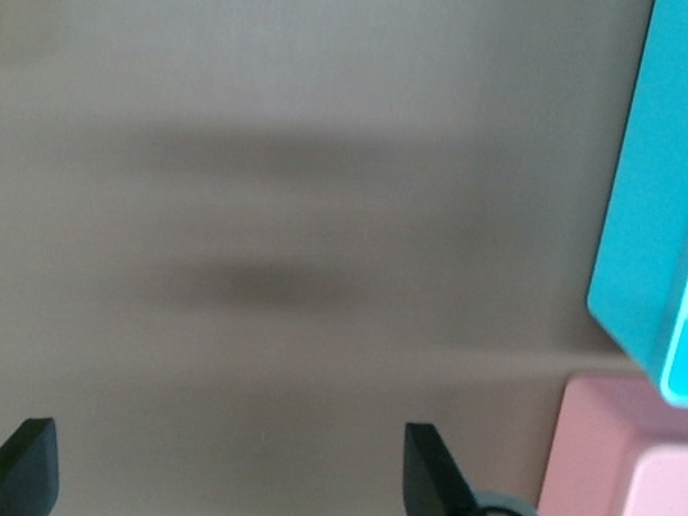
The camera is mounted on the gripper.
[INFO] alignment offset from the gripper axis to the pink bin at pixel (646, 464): right: 23.0 centimeters, down: 10.3 centimeters
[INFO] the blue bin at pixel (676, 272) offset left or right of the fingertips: right: 23.2 centimeters
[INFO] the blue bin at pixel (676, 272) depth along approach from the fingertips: 15.7 centimeters
